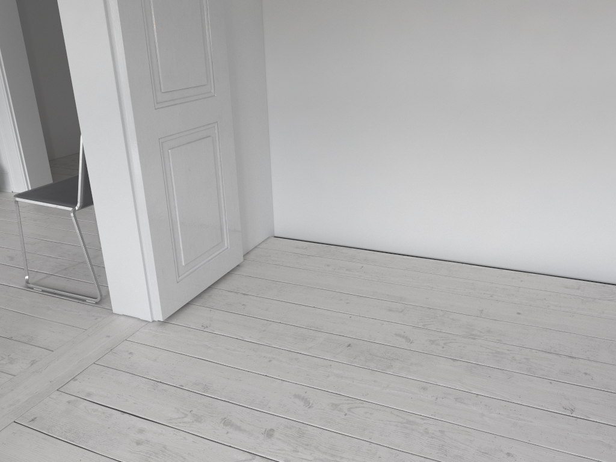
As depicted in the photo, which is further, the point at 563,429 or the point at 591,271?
the point at 591,271

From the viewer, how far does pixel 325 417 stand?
1698mm

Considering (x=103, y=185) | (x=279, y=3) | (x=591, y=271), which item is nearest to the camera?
(x=103, y=185)

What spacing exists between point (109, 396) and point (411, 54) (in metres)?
1.99

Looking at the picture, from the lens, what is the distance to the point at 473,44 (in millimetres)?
2447

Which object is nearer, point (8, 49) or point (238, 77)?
point (238, 77)

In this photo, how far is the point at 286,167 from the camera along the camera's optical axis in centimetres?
306

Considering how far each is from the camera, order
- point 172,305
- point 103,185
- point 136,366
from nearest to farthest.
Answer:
point 136,366
point 103,185
point 172,305

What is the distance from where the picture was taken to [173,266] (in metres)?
2.26

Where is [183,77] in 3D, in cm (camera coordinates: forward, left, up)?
(217, 51, 62)

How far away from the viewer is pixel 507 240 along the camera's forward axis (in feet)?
8.80

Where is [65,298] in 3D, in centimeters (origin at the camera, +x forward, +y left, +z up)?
(252, 114, -33)

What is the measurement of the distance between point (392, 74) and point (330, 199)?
760 millimetres

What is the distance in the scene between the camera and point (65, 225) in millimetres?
3484

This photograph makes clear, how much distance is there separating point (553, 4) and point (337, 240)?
157cm

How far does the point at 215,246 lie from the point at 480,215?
1335 mm

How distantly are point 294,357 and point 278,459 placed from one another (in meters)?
0.51

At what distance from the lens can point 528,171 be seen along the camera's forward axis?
2532mm

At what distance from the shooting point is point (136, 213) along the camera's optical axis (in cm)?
212

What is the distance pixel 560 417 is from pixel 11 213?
11.8 feet

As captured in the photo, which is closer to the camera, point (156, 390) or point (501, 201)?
point (156, 390)

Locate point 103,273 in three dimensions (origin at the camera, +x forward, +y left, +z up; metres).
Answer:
(2.76, 1.06, -0.23)

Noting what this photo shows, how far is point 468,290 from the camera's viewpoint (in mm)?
2469
